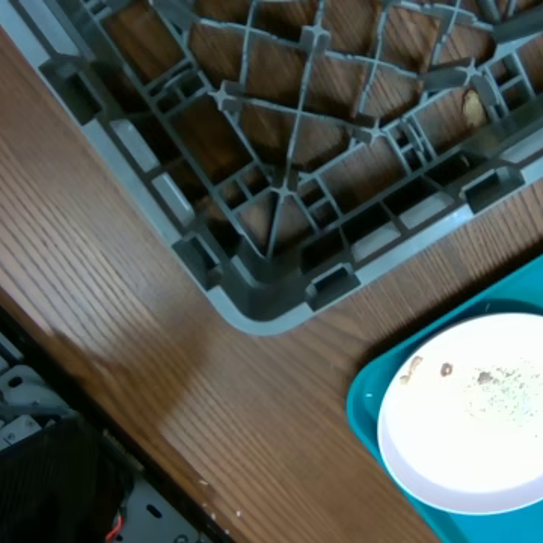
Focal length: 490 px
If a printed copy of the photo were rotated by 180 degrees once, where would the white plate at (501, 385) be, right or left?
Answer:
left
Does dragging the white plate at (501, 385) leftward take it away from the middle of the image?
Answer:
no
